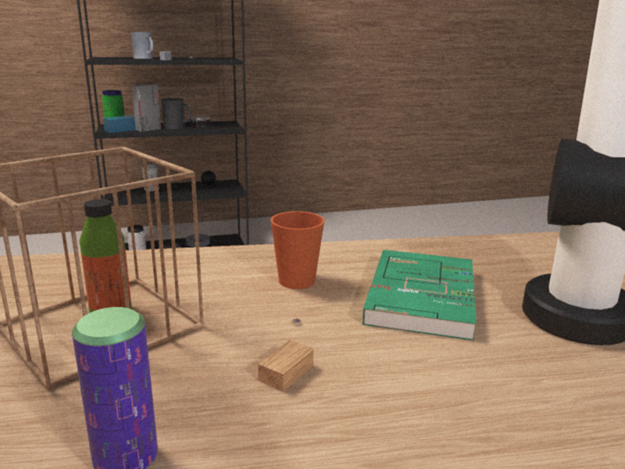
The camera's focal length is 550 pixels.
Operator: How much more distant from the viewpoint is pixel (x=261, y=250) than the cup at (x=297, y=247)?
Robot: 160 mm
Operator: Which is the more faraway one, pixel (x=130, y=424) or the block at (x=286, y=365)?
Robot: the block at (x=286, y=365)
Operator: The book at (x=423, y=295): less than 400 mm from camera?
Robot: no
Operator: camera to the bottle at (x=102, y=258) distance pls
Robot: 649 mm
